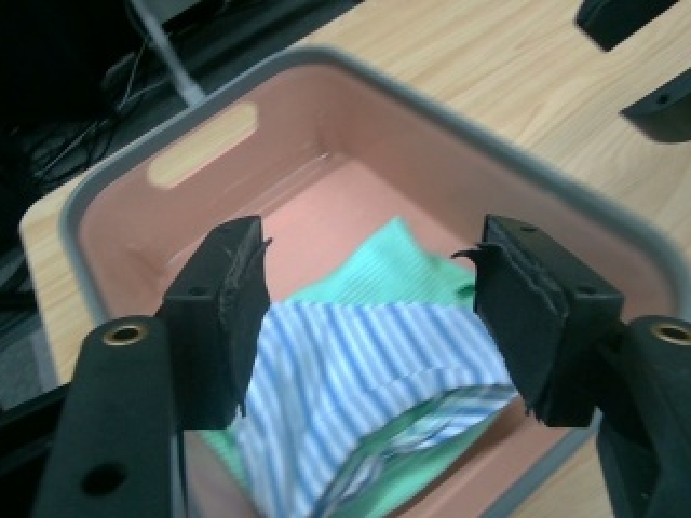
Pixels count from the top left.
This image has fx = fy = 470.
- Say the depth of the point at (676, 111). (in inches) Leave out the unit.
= 5.5
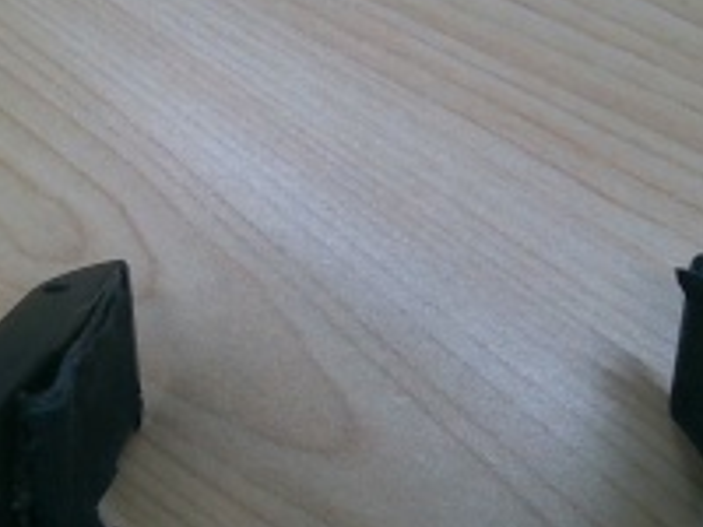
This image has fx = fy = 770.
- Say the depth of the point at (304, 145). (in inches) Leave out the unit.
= 5.0
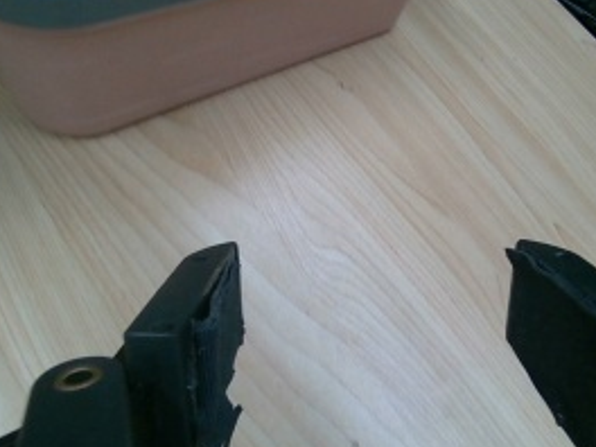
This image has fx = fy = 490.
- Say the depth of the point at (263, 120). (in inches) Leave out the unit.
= 11.1
